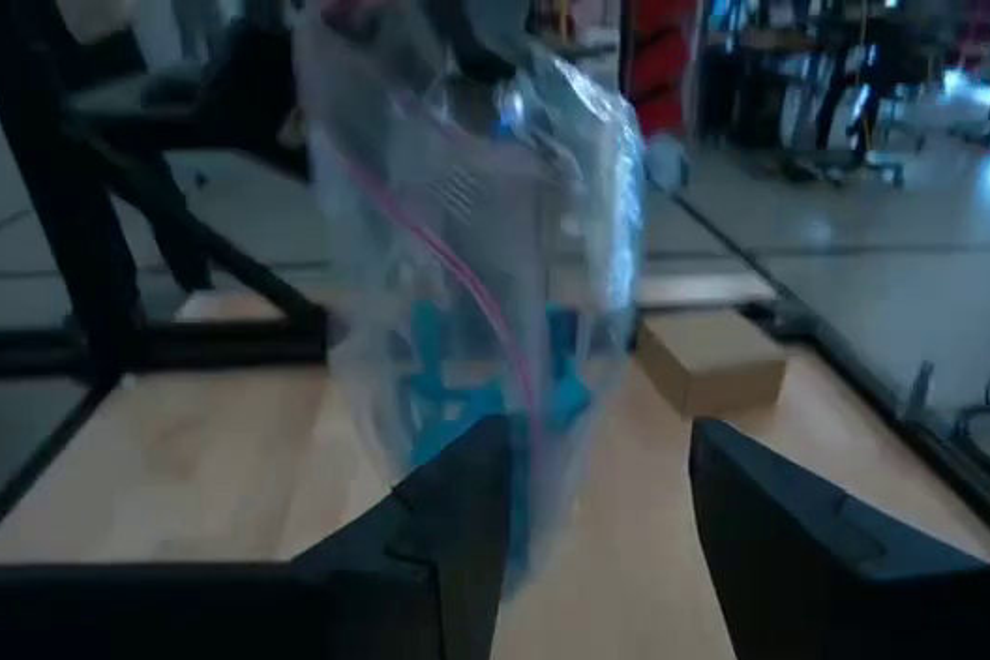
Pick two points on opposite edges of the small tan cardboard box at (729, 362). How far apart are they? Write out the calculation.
Physical size ≈ 13.4 cm
Edges: (642, 367), (784, 359)
Size in pixels = √((784 - 642)² + (367 - 359)²) = 142 px
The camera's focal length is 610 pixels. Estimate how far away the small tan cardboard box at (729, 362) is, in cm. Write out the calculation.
Distance = focal length × physical size / size in pixels = 610 × 13.4 / 142 = 57.6 cm
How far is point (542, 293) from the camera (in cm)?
12.1
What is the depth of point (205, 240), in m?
0.553
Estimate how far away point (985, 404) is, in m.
1.902
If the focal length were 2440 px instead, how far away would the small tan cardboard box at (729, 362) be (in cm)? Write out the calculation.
Distance = focal length × physical size / size in pixels = 2440 × 13.4 / 142 = 230.3 cm
